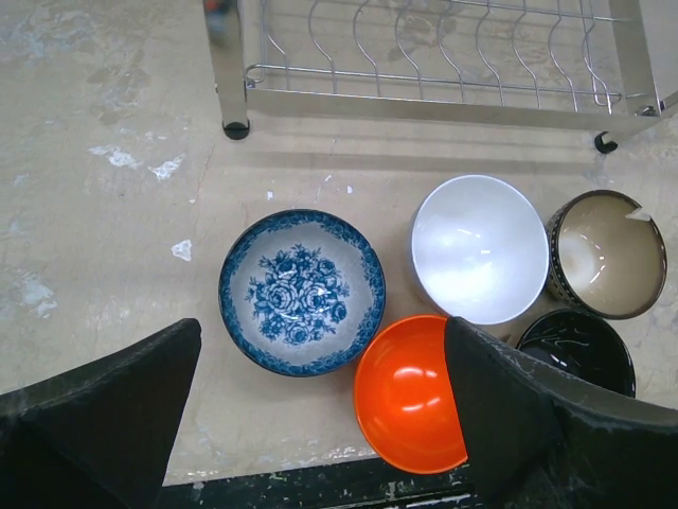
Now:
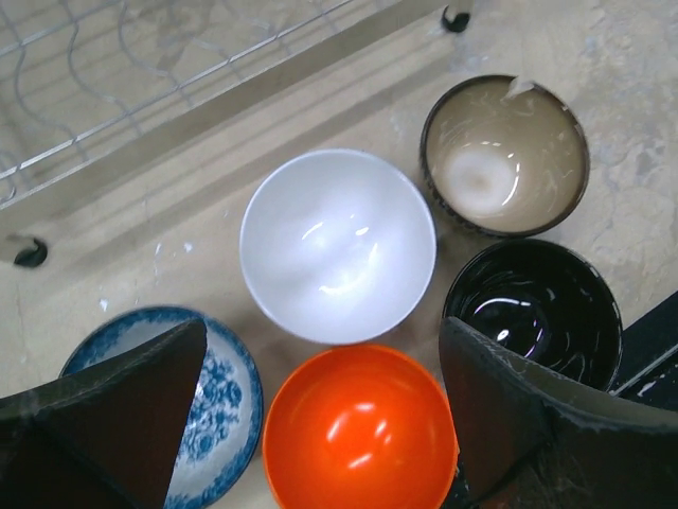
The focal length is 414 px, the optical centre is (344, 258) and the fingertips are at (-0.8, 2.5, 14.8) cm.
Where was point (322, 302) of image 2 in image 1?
[433, 282]
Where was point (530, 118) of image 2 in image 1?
[631, 240]
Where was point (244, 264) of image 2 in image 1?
[414, 229]
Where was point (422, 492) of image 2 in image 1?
[450, 450]
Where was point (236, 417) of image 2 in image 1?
[333, 329]
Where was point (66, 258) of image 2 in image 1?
[259, 145]
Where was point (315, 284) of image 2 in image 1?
[433, 268]
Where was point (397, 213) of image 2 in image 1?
[522, 251]
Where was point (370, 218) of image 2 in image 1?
[494, 245]
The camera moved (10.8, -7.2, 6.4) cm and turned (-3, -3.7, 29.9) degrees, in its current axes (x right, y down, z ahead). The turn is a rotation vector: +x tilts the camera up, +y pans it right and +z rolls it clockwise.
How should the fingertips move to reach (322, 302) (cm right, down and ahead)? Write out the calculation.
Match in image 1: (433, 282)
Lens distortion: small
Corrected for the turn = (433, 282) rotated by (3, 3.7, -29.9) degrees = (455, 206)
Parallax in x = 455 - 322 = 133 px
Pixels from centre = 455 - 344 = 111 px
Depth = (focal length * move right - pixels from centre * move ahead) / parallax = (414 * 10.8 - 111 * 6.4) / 133 = (4471.2 - 710.4) / 133 = 3760.8 / 133 = 28.3 cm
Right of the camera = (x - centre x) * depth / focal length = (322 - 344) * 28.3 / 414 = -1.5 cm
Down from the camera = (y - centre y) * depth / focal length = (302 - 258) * 28.3 / 414 = 3.0 cm
Offset = (right, down, depth) - fingertips = (-1.5, 3.0, 28.3) - (-0.8, 2.5, 14.8) = (-0.7, 0.5, 13.5) cm
Between the fingers? no
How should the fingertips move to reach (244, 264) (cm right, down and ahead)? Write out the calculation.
Match in image 1: (414, 229)
Lens distortion: small
Corrected for the turn = (414, 229) rotated by (3, 3.7, -29.9) degrees = (411, 169)
Parallax in x = 411 - 244 = 167 px
Pixels from centre = 411 - 344 = 67 px
Depth = (focal length * move right - pixels from centre * move ahead) / parallax = (414 * 10.8 - 67 * 6.4) / 167 = (4471.2 - 428.8) / 167 = 4042.4 / 167 = 24.2 cm
Right of the camera = (x - centre x) * depth / focal length = (244 - 344) * 24.2 / 414 = -5.8 cm
Down from the camera = (y - centre y) * depth / focal length = (264 - 258) * 24.2 / 414 = 0.4 cm
Offset = (right, down, depth) - fingertips = (-5.8, 0.4, 24.2) - (-0.8, 2.5, 14.8) = (-5.0, -2.1, 9.4) cm
Between the fingers? no
